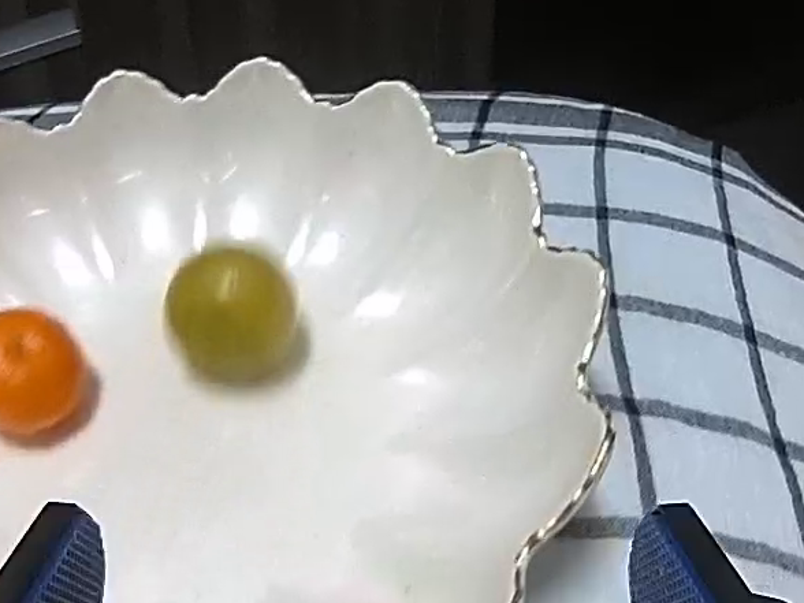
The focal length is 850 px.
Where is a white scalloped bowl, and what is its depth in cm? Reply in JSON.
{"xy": [356, 543], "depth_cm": 26.1}
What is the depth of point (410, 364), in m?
0.311
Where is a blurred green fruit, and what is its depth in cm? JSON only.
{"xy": [229, 317], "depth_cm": 28.5}
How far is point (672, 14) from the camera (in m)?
0.596
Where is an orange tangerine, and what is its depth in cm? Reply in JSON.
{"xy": [23, 372], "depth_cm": 27.3}
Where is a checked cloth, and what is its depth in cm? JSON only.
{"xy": [739, 324], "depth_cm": 32.2}
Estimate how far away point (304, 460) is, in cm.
28.6
